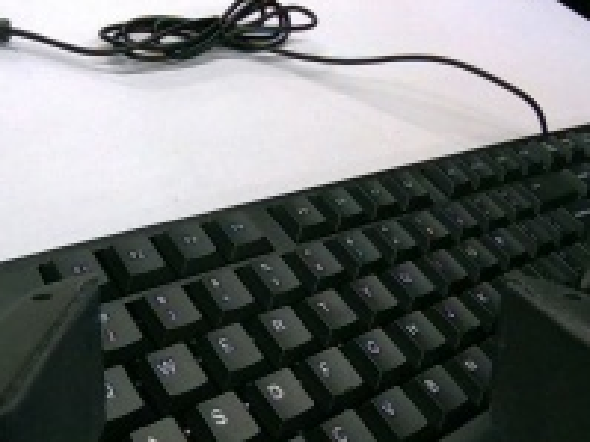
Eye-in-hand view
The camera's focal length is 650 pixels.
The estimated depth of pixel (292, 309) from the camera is 19.7 cm.
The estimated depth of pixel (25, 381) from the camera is 7.0 cm.
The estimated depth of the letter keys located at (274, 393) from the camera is 17.3 cm.
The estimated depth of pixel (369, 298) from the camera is 21.2 cm.
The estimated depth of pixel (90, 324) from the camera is 9.4 cm.
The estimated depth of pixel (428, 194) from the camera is 27.2 cm.
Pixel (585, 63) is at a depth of 52.5 cm.
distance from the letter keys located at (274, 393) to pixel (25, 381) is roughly 11.0 cm
